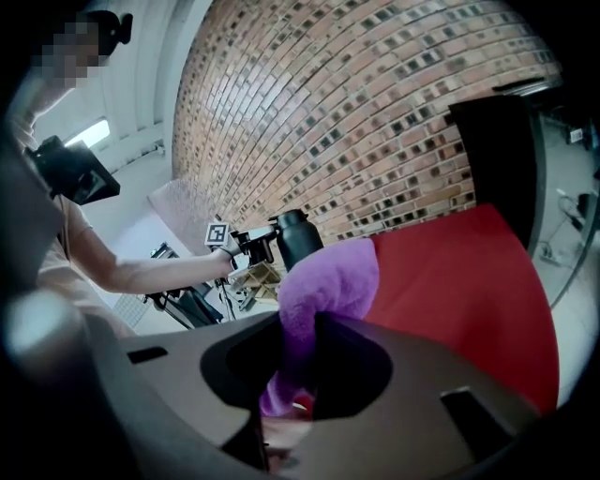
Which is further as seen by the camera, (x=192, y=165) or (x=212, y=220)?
(x=212, y=220)

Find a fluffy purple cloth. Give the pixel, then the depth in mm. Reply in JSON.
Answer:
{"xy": [328, 281], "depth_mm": 94}

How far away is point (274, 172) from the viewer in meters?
0.857

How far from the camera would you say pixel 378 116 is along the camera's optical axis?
1.384ft

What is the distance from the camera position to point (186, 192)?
173.0 cm

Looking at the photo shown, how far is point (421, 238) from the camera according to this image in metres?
0.363

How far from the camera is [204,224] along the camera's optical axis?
6.947 feet

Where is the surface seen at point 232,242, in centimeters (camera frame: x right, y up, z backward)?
(-16.9, -1.1, -34.2)

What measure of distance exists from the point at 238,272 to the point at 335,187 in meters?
0.645

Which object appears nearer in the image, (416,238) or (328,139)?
(416,238)

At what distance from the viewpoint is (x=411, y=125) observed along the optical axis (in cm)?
37.8

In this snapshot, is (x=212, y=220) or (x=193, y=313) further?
(x=212, y=220)

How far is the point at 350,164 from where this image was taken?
619mm

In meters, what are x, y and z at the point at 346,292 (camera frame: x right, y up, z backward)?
(0.036, -0.041, -0.099)

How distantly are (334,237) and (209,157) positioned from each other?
1264mm

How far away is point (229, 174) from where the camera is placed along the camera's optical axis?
1060 mm

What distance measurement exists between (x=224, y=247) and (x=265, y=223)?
0.953 m

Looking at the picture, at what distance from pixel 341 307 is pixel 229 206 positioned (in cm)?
154.3
